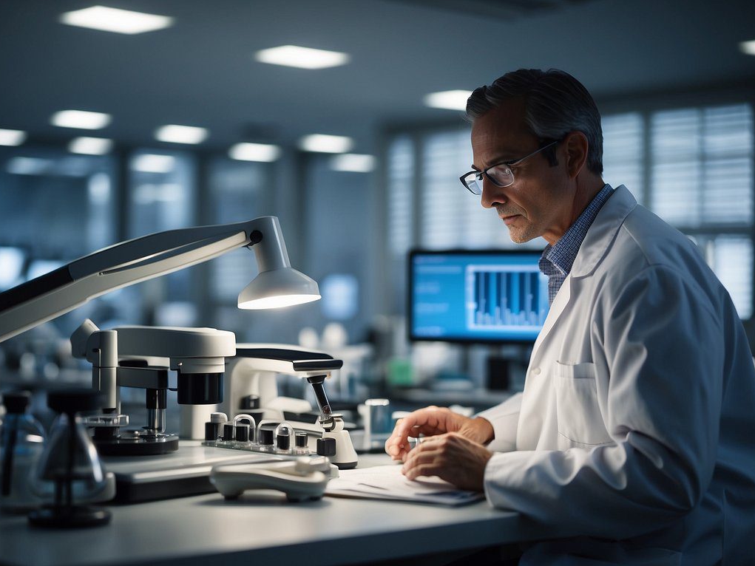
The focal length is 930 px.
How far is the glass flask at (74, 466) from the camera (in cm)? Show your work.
Endpoints: (69, 388), (69, 528)
Real size ≈ 20.2 cm
Size in the image = 528 - 388 = 140 px
Distance from the camera = focal length * real size / size in the image = 930 * 20.2 / 140 = 134.2 cm
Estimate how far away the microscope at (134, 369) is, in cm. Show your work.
Endpoints: (71, 353), (236, 353)
Real size ≈ 31.9 cm
Size in the image = 236 - 71 = 165 px
Distance from the camera = focal length * real size / size in the image = 930 * 31.9 / 165 = 179.8 cm
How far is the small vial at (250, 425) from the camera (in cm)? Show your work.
Endpoints: (242, 413), (249, 447)
Real size ≈ 6.6 cm
Size in the image = sqrt((249 - 242)^2 + (447 - 413)^2) = 35 px
Distance from the camera = focal length * real size / size in the image = 930 * 6.6 / 35 = 175.4 cm
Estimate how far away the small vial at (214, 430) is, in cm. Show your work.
Endpoints: (218, 412), (211, 445)
Real size ≈ 6.8 cm
Size in the image = sqrt((218 - 211)^2 + (445 - 412)^2) = 34 px
Distance from the camera = focal length * real size / size in the image = 930 * 6.8 / 34 = 186.0 cm
